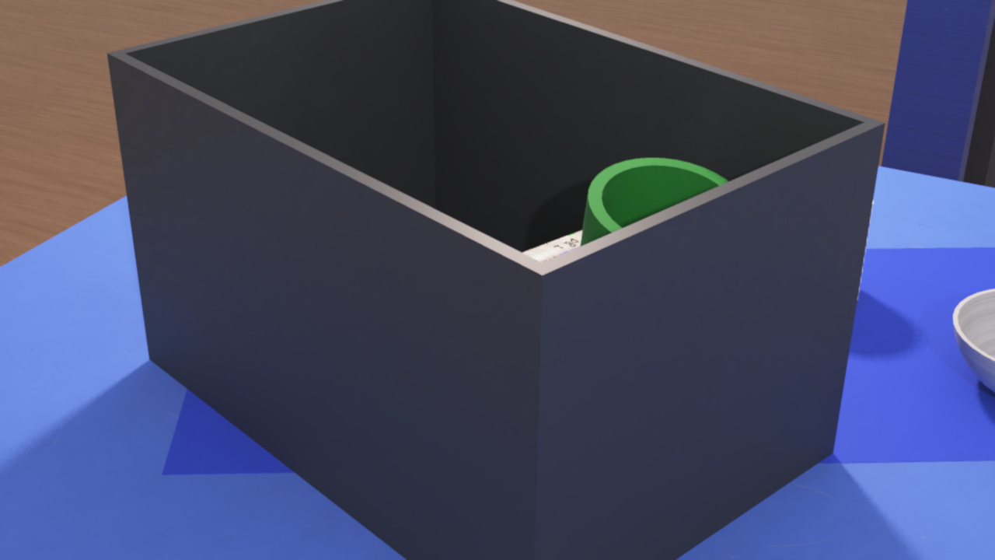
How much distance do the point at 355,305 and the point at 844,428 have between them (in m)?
0.347

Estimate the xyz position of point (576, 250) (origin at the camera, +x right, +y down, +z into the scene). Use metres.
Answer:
(0.035, -0.013, 0.593)

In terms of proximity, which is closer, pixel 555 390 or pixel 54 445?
pixel 555 390

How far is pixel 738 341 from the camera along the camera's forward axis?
70.4 cm

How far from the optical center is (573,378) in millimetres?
615

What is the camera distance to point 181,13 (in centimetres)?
412.4

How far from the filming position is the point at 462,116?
987 millimetres

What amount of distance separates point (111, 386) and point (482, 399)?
1.178 ft

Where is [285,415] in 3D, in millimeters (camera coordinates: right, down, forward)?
(-126, 81, 796)

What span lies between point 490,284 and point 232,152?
0.692ft

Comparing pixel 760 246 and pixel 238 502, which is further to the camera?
pixel 238 502

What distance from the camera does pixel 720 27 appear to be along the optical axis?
404.5 cm

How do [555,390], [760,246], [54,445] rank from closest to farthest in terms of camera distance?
[555,390] < [760,246] < [54,445]

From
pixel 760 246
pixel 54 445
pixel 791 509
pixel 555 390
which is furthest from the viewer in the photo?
pixel 54 445

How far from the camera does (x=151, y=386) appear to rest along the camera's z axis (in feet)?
2.930

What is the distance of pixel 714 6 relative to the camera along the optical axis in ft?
13.876

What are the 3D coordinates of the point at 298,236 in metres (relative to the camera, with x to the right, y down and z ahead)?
(-0.106, -0.023, 0.715)

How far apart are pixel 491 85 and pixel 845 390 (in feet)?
1.057

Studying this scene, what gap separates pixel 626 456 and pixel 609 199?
0.563 ft

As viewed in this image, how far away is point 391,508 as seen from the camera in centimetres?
73.6

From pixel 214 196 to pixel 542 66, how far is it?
253 millimetres

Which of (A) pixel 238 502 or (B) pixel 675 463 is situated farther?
(A) pixel 238 502

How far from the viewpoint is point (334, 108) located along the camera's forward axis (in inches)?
37.17
